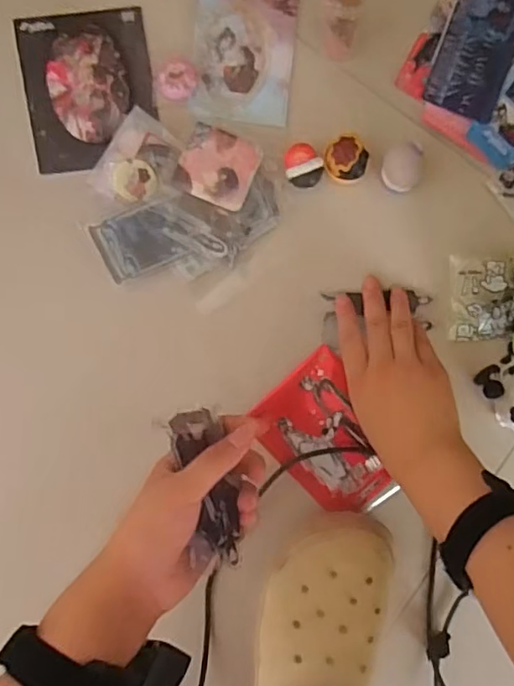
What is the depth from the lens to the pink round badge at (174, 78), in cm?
48.0
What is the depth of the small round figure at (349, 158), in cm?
47.9
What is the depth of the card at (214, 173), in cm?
47.0
